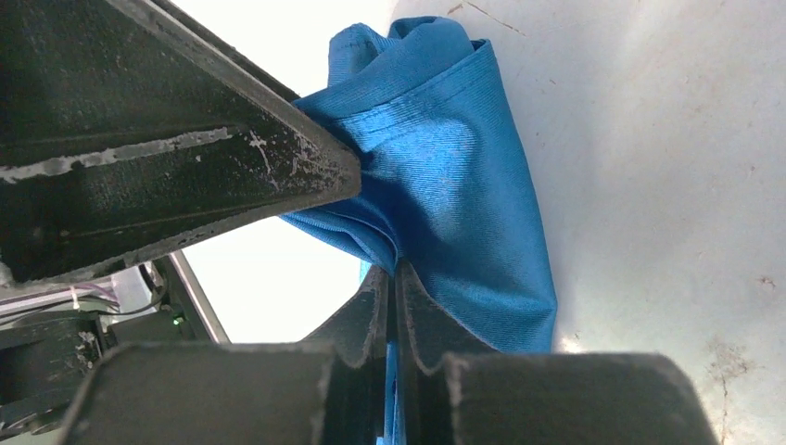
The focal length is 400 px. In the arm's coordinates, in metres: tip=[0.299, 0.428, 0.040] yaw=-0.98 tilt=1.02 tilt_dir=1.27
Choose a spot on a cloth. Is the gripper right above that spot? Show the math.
Cloth: pixel (443, 212)
Spot straight below the gripper: (437, 255)
Error right in the picture ≈ 0.024 m
Error up in the picture ≈ 0.024 m
Picture right, in the arm's axes = (cos(yaw), sin(yaw)) = (cos(-0.98), sin(-0.98)) = (0.557, -0.830)
Picture up, in the arm's axes = (-sin(yaw), cos(yaw)) = (0.830, 0.557)
Move = error right × picture right + error up × picture up = 0.024 × (0.557, -0.830) + 0.024 × (0.830, 0.557) = (0.033, -0.007) m
Target = tip + move = (0.299, 0.428) + (0.033, -0.007) = (0.332, 0.421) m
Length of the move = √(0.033² + (-0.007)²) = 0.034 m
Lined up (within 0.02 m)? 0.034 ≥ 0.02, so no
